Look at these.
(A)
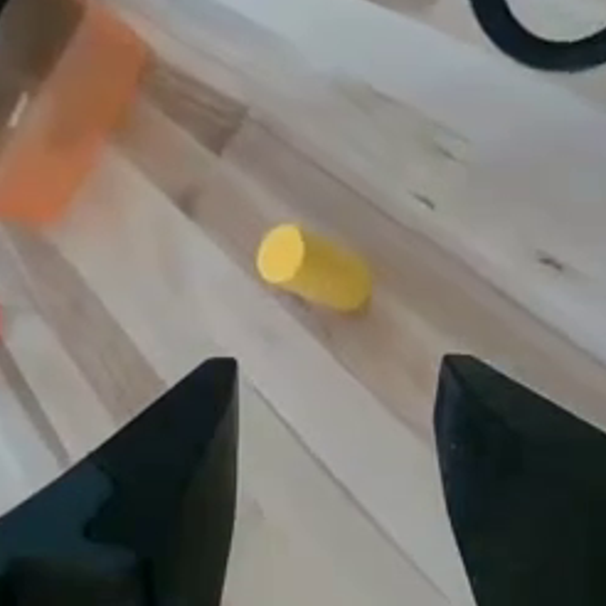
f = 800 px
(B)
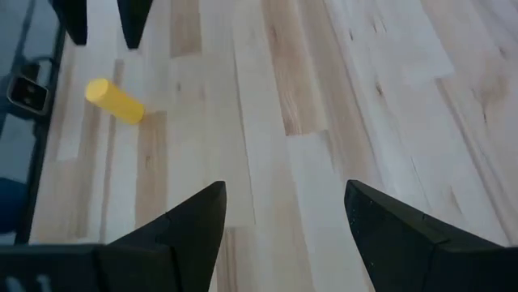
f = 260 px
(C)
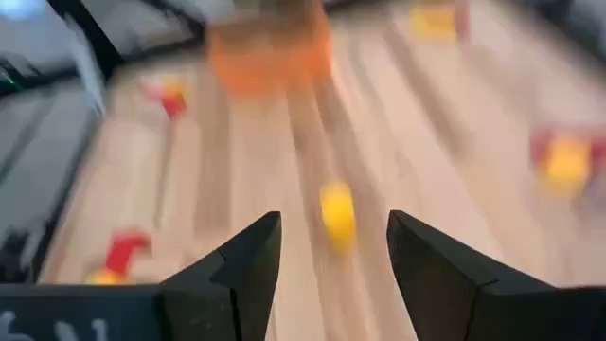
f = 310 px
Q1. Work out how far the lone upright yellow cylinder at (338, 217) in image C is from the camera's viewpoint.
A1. 0.277 m

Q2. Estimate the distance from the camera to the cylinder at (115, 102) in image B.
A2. 0.289 m

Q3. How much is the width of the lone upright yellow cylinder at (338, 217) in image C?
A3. 0.030 m

